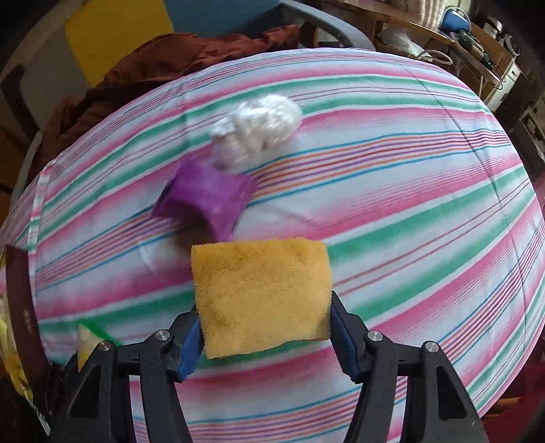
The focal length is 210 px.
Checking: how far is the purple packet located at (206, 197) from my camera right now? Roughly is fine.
0.13 m

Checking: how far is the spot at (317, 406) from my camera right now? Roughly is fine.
0.11 m

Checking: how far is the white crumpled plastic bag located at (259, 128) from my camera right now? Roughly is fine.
0.13 m

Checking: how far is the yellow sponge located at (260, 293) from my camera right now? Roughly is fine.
0.10 m

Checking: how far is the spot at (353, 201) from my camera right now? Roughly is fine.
0.15 m

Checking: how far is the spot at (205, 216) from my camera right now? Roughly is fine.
0.13 m

